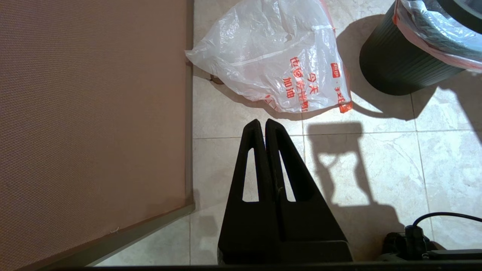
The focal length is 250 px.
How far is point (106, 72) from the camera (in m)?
0.329
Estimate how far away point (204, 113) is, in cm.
69.0
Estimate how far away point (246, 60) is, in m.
0.655
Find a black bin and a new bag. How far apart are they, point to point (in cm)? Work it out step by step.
Black bin: at (395, 67), depth ≈ 57.0 cm
New bag: at (275, 60), depth ≈ 60.3 cm
Difference across the image ≈ 27.9 cm
Depth difference = 60.3 - 57.0 = 3.3 cm
Distance = √(difference across the image² + depth difference²) = √(27.9² + 3.3²) = 28.1 cm
